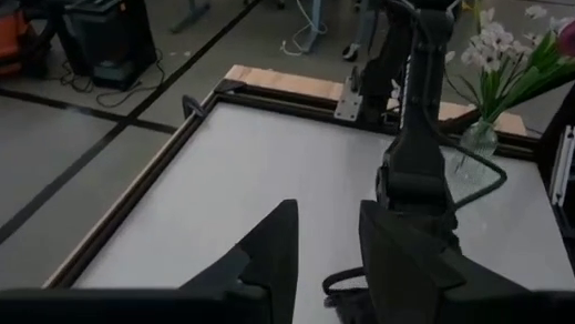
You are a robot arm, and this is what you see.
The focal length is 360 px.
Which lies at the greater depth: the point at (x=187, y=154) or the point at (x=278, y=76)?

the point at (x=278, y=76)

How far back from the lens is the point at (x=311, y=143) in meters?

0.770 m

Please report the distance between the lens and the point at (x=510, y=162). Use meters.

0.737 m

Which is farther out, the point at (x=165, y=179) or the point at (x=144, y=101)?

the point at (x=144, y=101)

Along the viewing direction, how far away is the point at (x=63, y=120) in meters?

2.229 m

